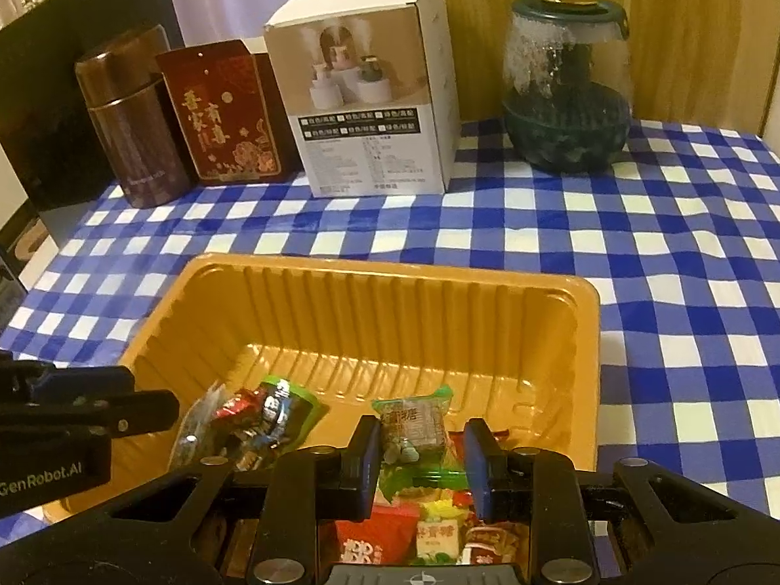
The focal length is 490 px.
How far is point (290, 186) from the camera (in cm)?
49.1
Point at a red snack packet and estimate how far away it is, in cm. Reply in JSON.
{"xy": [381, 540], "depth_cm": 21.6}
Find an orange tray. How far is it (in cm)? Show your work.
Location: (359, 333)
Edges: (357, 421), (371, 262)
Apparent size = sqrt((371 - 357)**2 + (421 - 262)**2) = 160 px
Physical size ~ 9.8 cm
Depth = focal length * physical size / apparent size = 490 * 9.8 / 160 = 30.0 cm
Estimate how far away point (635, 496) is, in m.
0.074
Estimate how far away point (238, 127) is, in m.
0.447
